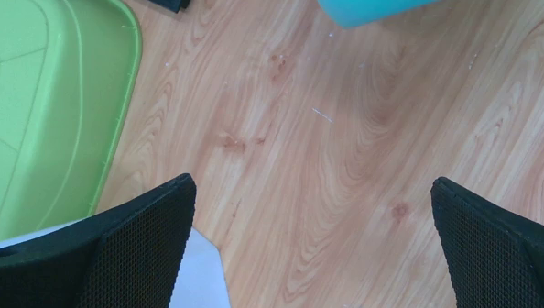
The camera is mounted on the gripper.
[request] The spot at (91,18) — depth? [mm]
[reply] Looks like 409 mm.
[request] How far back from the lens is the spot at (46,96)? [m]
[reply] It's 0.397 m away.
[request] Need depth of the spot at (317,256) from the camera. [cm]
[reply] I'd estimate 34.9 cm.
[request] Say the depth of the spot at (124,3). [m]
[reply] Maybe 0.452 m.
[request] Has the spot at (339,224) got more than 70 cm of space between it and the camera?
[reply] No
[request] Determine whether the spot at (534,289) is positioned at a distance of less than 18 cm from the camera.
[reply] Yes
